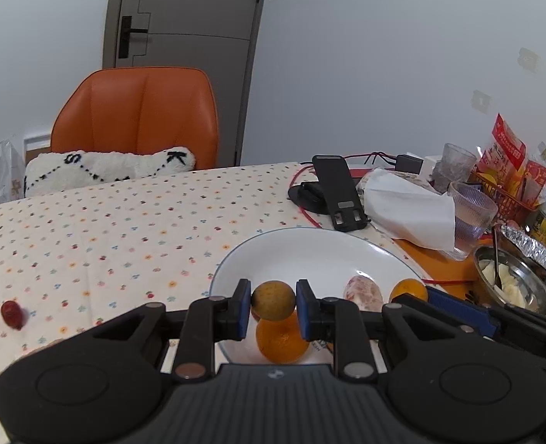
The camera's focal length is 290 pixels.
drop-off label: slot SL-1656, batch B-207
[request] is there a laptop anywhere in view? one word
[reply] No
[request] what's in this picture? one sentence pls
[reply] A black gripper is holding a small brownish round item above a white plate of round, fruit-like items on a speckled table, with an orange-brown chair and a grey door behind.
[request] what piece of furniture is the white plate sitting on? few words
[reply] on the table
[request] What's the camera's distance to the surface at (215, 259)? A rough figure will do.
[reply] 12 inches
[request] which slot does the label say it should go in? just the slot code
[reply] SL-1656
